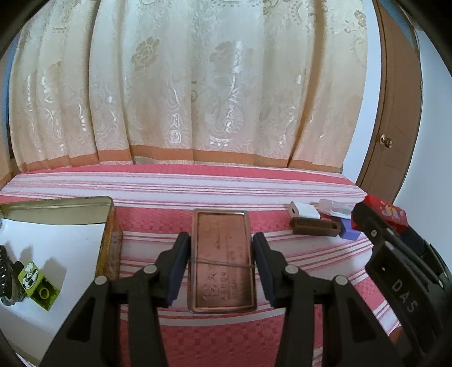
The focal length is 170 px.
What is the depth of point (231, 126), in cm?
37.8
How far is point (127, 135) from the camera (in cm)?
34.7
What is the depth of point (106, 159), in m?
0.34
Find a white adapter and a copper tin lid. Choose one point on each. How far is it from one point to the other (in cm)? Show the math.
White adapter: pixel (304, 210), depth ≈ 25.3 cm
Copper tin lid: pixel (222, 261), depth ≈ 10.3 cm
Offset across the image ≈ 13.2 cm
Depth offset = 25.3 − 10.3 = 15.0 cm
Total distance = √(offset across the image² + depth offset²) = √(13.2² + 15.0²) = 20.0 cm
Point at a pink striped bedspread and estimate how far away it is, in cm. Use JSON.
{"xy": [226, 336], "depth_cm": 11.2}
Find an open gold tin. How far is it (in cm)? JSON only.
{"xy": [110, 226], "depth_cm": 14.4}
